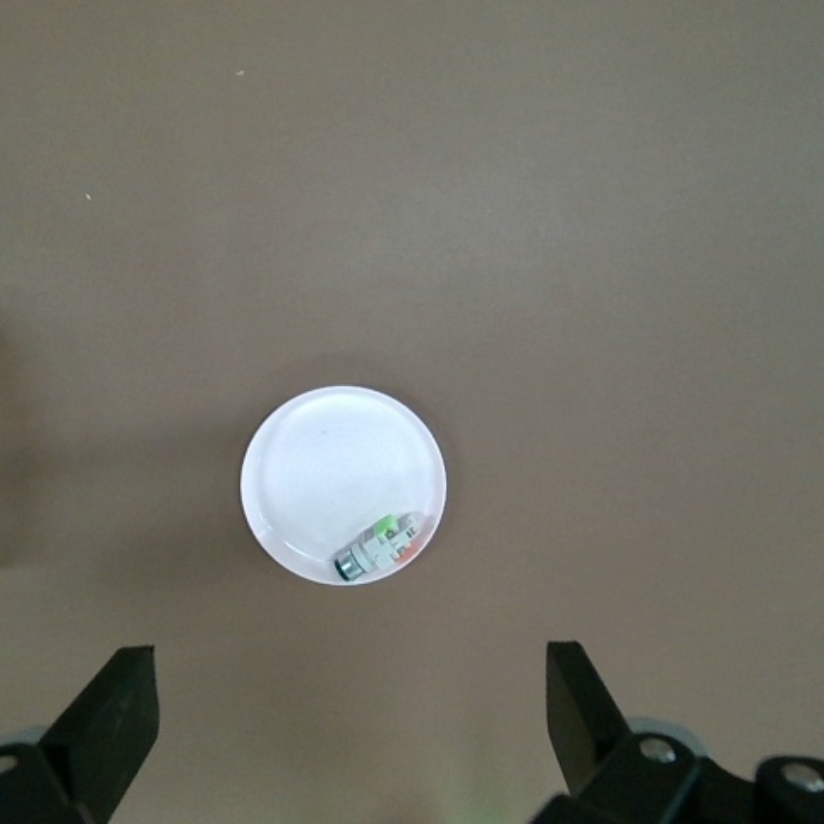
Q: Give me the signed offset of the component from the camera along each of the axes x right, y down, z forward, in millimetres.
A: (-16, 120, 589)
